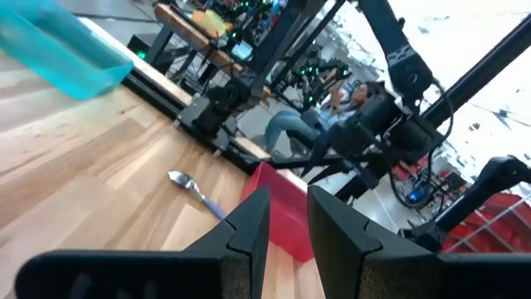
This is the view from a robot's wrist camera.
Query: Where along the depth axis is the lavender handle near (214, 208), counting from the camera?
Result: 0.449 m
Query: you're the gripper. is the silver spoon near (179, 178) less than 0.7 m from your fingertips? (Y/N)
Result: Y
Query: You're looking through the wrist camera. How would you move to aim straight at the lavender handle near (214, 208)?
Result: 0.099 m to the left / 0.186 m down
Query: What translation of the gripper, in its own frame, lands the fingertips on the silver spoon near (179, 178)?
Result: 0.157 m to the left / 0.139 m down / 0.309 m forward
